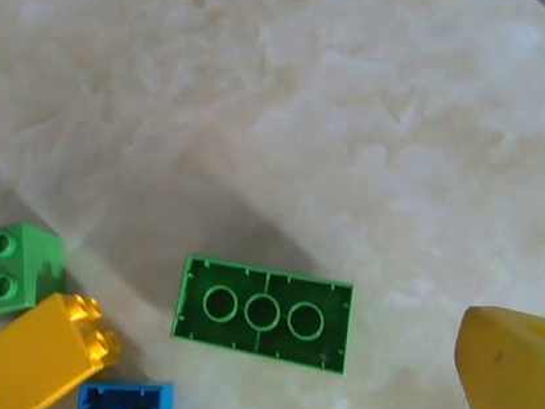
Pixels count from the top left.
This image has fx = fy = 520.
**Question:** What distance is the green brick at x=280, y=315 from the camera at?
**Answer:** 193 millimeters

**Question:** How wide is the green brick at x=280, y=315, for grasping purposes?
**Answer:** 30 millimeters

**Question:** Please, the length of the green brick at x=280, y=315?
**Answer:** 63 millimeters

